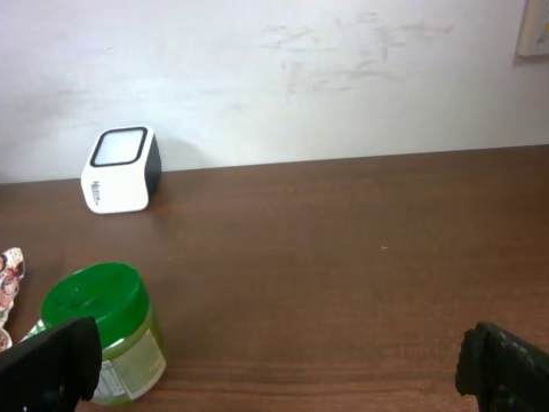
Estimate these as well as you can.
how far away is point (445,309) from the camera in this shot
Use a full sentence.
In this image, the depth of point (445,309) is roughly 0.321 metres.
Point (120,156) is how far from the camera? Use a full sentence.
The camera sees point (120,156) at a depth of 0.533 metres.
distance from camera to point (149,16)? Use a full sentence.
Point (149,16) has a depth from the camera of 0.531 metres.
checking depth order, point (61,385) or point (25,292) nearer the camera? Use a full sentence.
Looking at point (61,385) and point (25,292), the camera sits closer to point (61,385).
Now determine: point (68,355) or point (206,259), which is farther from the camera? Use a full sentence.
Between point (68,355) and point (206,259), the greater distance from the camera belongs to point (206,259).
